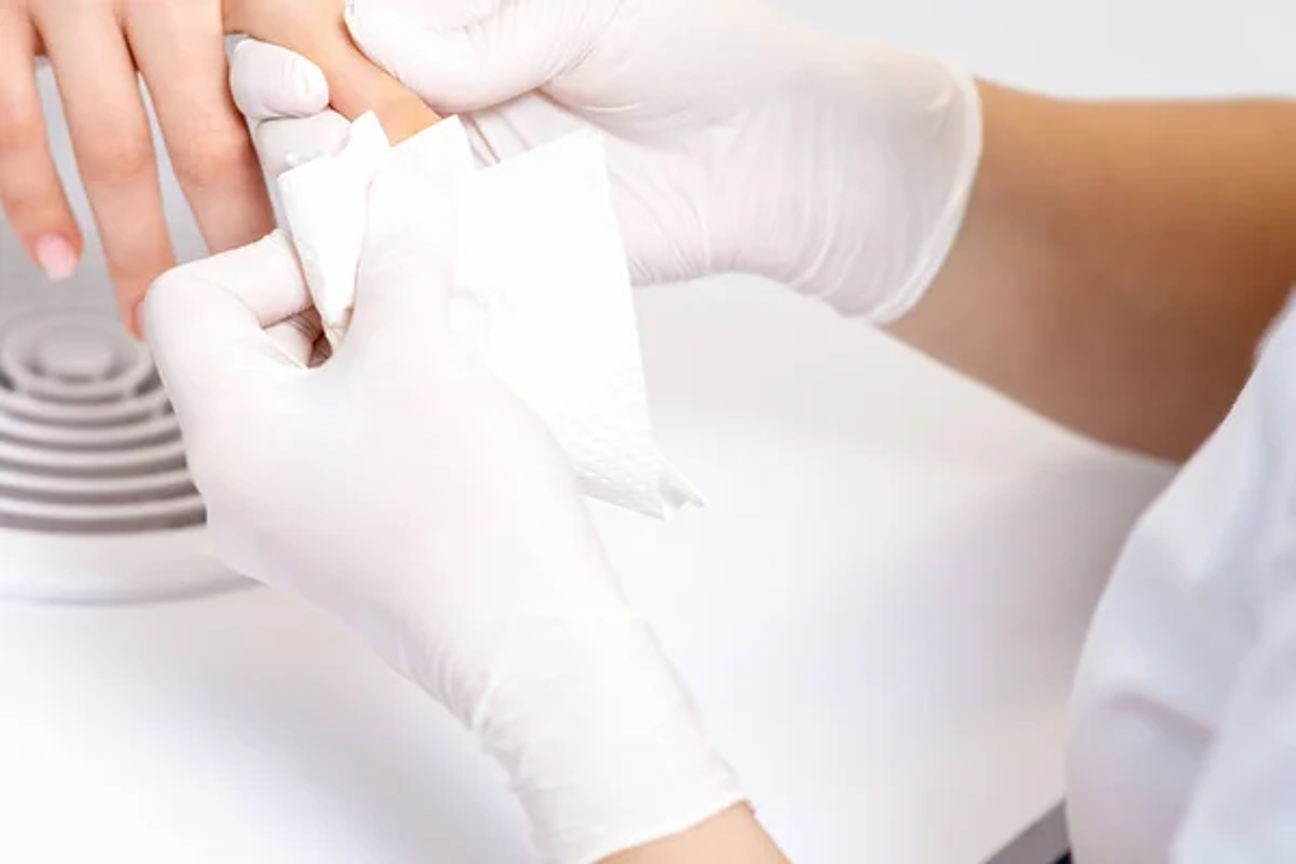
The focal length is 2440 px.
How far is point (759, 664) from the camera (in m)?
0.629
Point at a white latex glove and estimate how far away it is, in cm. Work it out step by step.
Location: (428, 525)
Edge pixels: (221, 260), (675, 830)
Span in pixels = √((675 − 221)² + (830 − 260)²) = 729 px
Real span ≈ 16.1 cm
Distance = focal length × real span ÷ span in pixels = 2440 × 16.1 ÷ 729 = 53.9 cm
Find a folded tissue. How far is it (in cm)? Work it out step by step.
Location: (513, 288)
Edge pixels: (353, 132), (698, 500)
Span in pixels = √((698 − 353)² + (500 − 132)²) = 504 px
Real span ≈ 11.9 cm
Distance = focal length × real span ÷ span in pixels = 2440 × 11.9 ÷ 504 = 57.6 cm
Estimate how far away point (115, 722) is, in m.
0.580
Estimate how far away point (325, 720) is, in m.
0.589
